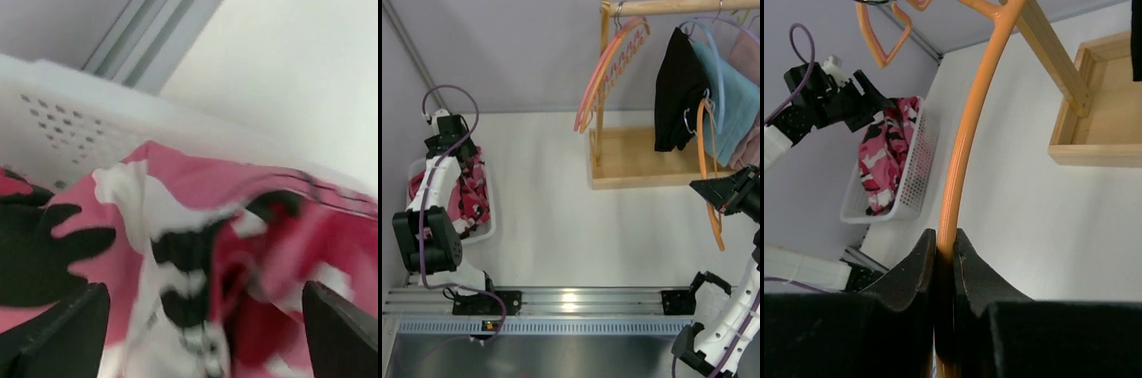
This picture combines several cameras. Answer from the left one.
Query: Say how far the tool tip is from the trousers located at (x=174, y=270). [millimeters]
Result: 15 mm
